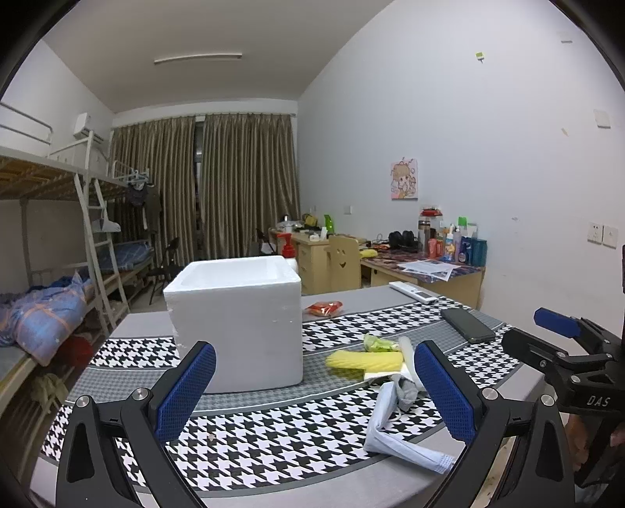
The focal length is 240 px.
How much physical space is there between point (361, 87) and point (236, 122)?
2368mm

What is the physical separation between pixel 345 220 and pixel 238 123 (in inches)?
102.81

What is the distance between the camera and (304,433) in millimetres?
236

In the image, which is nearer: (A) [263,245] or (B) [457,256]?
(B) [457,256]

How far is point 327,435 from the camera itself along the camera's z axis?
23.3 centimetres

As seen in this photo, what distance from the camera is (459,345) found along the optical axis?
40.2cm

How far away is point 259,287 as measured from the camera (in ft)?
0.908

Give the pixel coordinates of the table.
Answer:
[273,492]

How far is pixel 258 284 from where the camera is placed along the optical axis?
0.276m

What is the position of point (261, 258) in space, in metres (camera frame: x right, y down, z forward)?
(-0.096, -0.024, 0.432)

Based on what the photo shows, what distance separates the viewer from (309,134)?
3.279 meters

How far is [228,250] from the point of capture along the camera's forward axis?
12.270 feet

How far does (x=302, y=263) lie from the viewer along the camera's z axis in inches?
92.40

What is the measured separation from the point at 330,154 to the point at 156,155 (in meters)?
2.788

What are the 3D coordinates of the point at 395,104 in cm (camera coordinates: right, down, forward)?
(65.5, -135.6, 152.4)

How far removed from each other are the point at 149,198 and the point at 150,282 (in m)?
1.273

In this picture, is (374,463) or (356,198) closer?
(374,463)

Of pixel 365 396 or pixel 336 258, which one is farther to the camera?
pixel 336 258
